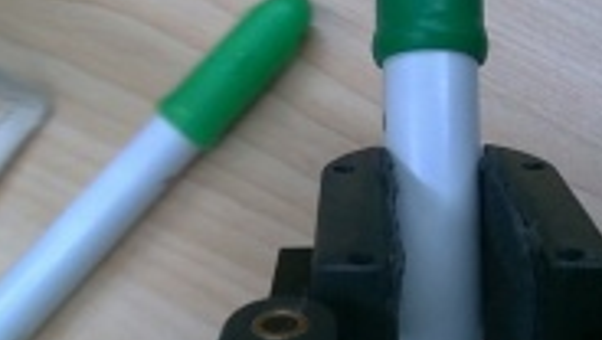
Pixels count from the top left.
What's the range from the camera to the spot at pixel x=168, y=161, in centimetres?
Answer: 18.1 cm.
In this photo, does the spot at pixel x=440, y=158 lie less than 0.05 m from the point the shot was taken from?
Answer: no
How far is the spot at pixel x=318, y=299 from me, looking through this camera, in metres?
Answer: Maybe 0.076 m.
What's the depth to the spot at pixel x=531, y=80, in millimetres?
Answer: 181 mm from the camera.
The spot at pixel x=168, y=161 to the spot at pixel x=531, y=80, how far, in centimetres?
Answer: Close to 9.5 cm.
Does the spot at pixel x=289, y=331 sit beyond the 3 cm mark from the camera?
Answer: yes
